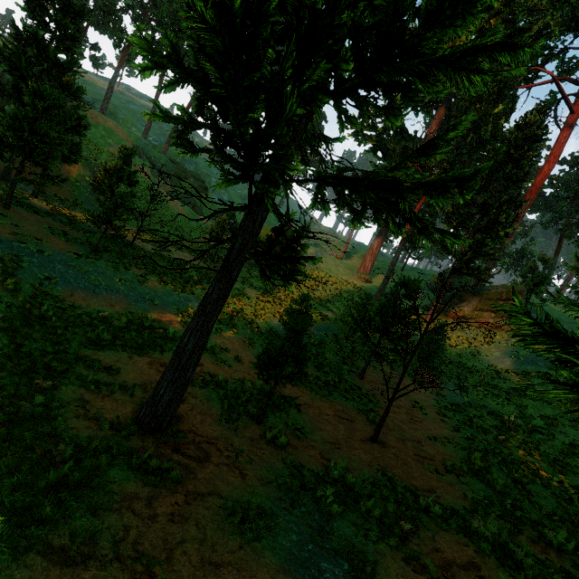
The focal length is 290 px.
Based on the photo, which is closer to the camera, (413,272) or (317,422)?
(317,422)

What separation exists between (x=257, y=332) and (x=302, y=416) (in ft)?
24.2

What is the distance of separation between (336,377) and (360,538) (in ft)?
30.8

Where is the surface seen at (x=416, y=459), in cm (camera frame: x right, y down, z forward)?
(447, 596, 1017)

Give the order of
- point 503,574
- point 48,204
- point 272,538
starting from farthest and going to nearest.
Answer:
point 48,204
point 503,574
point 272,538

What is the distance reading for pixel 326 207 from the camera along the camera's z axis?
7.06 meters

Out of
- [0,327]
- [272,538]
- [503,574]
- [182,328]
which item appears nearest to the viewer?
[272,538]

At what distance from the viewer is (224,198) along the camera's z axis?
63.7 meters

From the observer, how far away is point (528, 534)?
7699 millimetres

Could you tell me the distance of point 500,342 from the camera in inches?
1125

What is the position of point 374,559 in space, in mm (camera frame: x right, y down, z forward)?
(1505, 4806, 5152)

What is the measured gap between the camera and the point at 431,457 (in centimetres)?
1062

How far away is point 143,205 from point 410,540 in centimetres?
3393

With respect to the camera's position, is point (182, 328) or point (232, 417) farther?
point (182, 328)

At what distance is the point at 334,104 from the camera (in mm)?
6137

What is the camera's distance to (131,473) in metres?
5.02

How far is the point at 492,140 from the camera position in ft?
107

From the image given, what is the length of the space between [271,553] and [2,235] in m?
15.5

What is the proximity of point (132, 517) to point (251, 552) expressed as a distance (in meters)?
1.85

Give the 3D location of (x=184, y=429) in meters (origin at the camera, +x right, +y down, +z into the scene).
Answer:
(-2.63, 3.49, 7.23)

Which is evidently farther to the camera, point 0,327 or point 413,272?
point 413,272

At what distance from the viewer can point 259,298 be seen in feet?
71.1

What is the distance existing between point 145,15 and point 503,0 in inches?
1833
